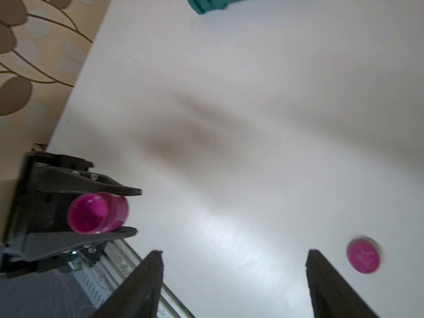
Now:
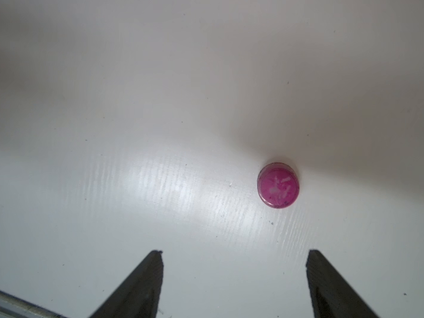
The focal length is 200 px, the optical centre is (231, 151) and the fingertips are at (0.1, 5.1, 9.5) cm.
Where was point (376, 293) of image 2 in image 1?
out of view
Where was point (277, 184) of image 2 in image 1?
[363, 254]
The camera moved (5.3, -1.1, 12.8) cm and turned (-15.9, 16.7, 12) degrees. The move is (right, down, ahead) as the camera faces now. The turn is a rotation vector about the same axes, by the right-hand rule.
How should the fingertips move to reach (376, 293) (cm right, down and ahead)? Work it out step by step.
In image 1: out of view, so can't triangulate
Depth: about 17.6 cm
Right of the camera: about 12.8 cm
Down from the camera: about 11.7 cm
Offset = (right, down, depth) - fingertips = (12.8, 11.7, 17.6) - (0.1, 5.1, 9.5) = (12.7, 6.6, 8.1) cm
Between the fingers? no
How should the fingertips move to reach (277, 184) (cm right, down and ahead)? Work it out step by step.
In image 1: (363, 254)
Lens distortion: small, but non-square pixels can throw off triangulation
Depth: about 15.9 cm
Right of the camera = (x - centre x) * depth / focal length = (277 - 231) * 15.9 / 200 = 3.7 cm
Down from the camera = (y - centre y) * depth / focal length = (184 - 151) * 15.9 / 200 = 2.6 cm
Offset = (right, down, depth) - fingertips = (3.7, 2.6, 15.9) - (0.1, 5.1, 9.5) = (3.6, -2.5, 6.4) cm
Between the fingers? no
